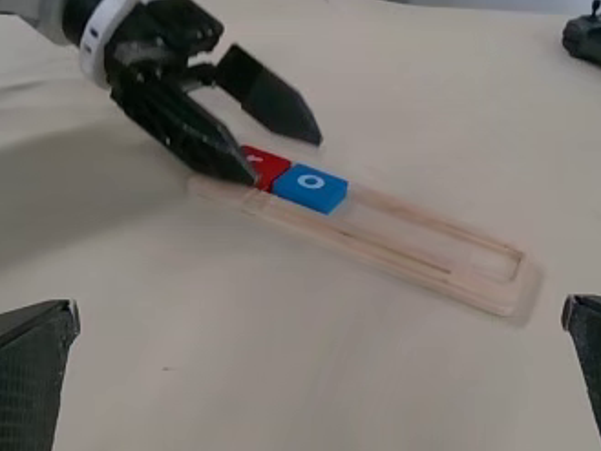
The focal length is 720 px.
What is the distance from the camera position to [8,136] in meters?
0.43

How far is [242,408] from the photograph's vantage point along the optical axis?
25.9cm

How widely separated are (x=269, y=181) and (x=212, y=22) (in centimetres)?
9.3

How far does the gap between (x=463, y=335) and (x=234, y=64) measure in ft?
0.70

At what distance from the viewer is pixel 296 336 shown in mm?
300

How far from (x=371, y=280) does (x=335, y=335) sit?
48 mm

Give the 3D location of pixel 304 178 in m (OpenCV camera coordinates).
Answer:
(0.002, -0.025, 0.393)

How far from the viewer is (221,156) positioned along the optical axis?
37.1 centimetres

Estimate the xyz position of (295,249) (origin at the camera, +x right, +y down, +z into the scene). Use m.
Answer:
(-0.003, 0.012, 0.358)

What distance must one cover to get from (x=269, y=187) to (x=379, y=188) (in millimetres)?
75

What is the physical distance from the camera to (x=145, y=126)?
1.254ft

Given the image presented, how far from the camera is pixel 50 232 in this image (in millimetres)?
346

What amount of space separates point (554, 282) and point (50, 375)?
1.025 ft

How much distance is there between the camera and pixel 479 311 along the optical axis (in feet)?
1.09

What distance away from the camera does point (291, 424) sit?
0.26 meters

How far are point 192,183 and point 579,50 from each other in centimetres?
51.2

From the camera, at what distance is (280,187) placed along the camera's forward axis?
1.255ft

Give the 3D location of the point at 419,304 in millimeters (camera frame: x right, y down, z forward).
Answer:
(55, 36, 331)
